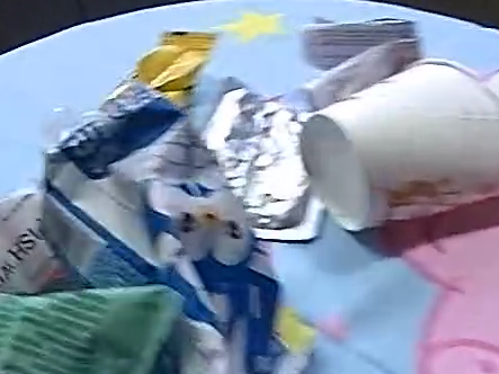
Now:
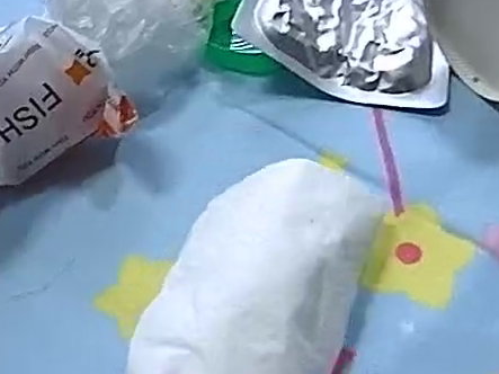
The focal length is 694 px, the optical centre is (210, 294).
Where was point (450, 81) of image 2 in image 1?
[321, 218]
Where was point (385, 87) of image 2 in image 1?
[272, 226]
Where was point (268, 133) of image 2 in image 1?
hidden
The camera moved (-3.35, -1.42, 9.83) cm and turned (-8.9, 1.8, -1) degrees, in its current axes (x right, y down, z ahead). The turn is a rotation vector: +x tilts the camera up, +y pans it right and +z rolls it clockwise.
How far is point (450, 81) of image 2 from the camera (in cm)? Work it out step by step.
In image 1: (321, 218)
Lens distortion: too large to triangulate
Depth ≈ 19.9 cm
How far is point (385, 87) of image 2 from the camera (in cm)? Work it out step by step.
In image 1: (272, 226)
Lens distortion: too large to triangulate
Depth ≈ 19.7 cm
